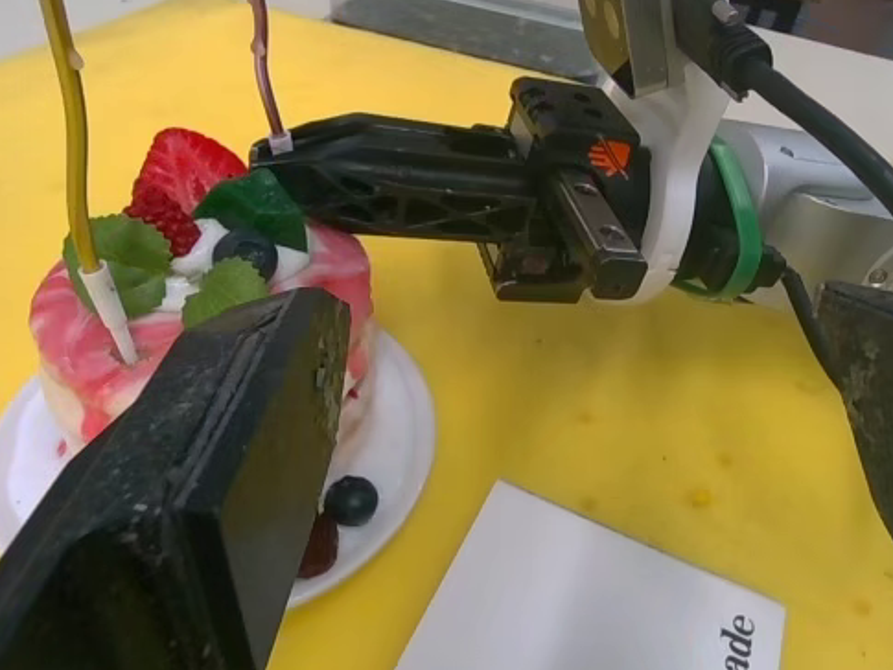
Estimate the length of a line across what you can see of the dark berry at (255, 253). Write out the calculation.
True size ≈ 1.3 cm
Opposite edges: (220, 241), (277, 261)
Size in the image = √((277 - 220)² + (261 - 241)²) = 60 px
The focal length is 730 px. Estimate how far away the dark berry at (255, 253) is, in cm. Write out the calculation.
Distance from the camera = focal length · true size / size in the image = 730 · 1.3 / 60 = 15.8 cm
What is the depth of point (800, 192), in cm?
21.6
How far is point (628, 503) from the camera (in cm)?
22.1
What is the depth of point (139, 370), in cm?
15.1
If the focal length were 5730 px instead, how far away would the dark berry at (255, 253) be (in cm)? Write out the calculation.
Distance from the camera = focal length · true size / size in the image = 5730 · 1.3 / 60 = 124.2 cm
